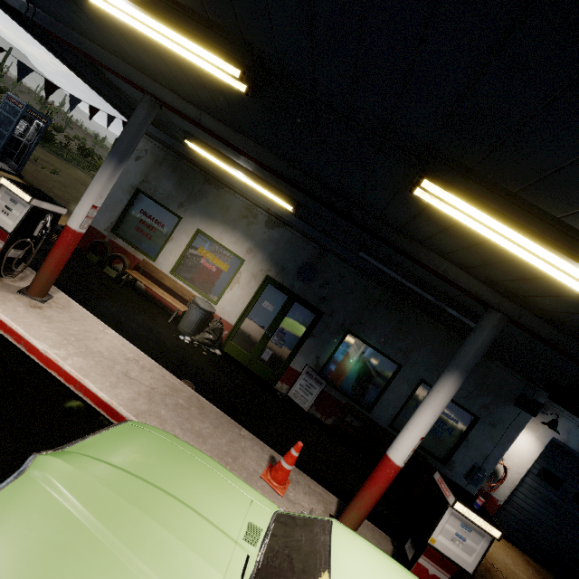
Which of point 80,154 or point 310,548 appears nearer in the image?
point 310,548

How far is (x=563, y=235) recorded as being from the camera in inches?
79.7

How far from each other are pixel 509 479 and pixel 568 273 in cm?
908

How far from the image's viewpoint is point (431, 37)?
1388 millimetres

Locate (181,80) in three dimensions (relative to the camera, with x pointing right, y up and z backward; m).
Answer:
(-1.44, 2.78, -3.86)

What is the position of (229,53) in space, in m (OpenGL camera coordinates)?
(-0.49, 1.90, -2.34)

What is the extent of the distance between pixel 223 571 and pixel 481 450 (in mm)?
8036

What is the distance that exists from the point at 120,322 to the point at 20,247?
2215 millimetres

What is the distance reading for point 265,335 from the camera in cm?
829

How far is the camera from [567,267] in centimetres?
205

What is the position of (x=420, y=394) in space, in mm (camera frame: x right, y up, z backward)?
(3496, -2819, -7742)

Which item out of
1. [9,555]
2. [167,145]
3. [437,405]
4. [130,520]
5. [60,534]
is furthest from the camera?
[167,145]

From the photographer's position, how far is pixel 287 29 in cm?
189

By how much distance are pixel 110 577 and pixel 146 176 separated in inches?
365

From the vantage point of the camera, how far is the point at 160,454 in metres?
2.64

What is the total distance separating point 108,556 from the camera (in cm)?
173

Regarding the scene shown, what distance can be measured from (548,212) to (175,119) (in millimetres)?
6561

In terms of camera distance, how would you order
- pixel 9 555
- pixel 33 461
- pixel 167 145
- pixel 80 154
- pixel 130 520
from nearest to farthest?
pixel 9 555 < pixel 130 520 < pixel 33 461 < pixel 167 145 < pixel 80 154

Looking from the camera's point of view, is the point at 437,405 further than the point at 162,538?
Yes

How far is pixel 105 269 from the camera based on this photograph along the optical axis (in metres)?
8.24

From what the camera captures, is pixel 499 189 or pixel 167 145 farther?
pixel 167 145

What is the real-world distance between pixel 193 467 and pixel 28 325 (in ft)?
11.6

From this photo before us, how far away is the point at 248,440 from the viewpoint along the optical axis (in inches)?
194
